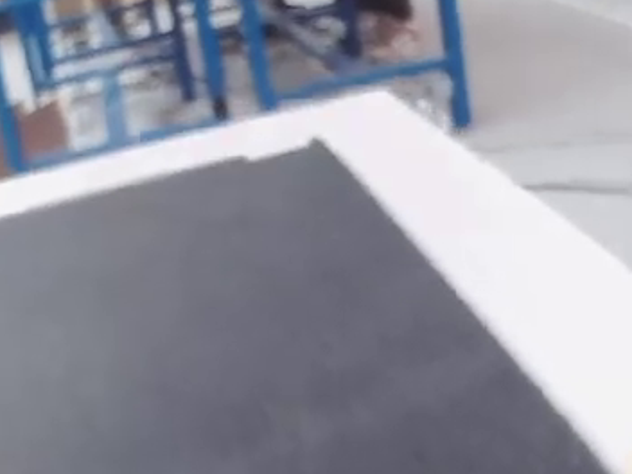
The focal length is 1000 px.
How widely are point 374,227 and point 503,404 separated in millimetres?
284

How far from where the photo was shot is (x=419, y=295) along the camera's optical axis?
664 millimetres

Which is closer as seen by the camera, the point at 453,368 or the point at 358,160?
the point at 453,368

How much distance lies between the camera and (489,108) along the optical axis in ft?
13.16

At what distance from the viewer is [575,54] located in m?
4.61

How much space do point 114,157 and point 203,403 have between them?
1.940ft

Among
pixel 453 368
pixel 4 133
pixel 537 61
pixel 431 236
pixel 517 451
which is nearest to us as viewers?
pixel 517 451

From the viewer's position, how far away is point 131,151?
3.681ft

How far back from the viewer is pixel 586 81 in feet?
13.65

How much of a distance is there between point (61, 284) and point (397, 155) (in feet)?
1.18

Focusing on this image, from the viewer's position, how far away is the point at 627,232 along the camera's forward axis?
9.014 ft

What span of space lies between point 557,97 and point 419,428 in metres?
3.70

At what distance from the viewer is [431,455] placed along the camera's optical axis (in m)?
0.49

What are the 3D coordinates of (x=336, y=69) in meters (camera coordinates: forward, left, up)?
(4.054, -0.088, 0.694)

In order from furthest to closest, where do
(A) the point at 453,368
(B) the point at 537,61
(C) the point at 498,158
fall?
(B) the point at 537,61, (C) the point at 498,158, (A) the point at 453,368

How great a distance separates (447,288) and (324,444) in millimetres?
188

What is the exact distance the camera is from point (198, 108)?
4403mm

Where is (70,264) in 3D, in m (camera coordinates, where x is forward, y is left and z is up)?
(0.815, 0.205, -0.023)

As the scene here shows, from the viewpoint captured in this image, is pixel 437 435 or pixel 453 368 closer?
pixel 437 435

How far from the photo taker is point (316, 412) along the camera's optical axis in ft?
1.80

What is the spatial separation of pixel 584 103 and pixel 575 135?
0.40 meters

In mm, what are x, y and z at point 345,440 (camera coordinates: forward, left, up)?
(517, -16, -108)
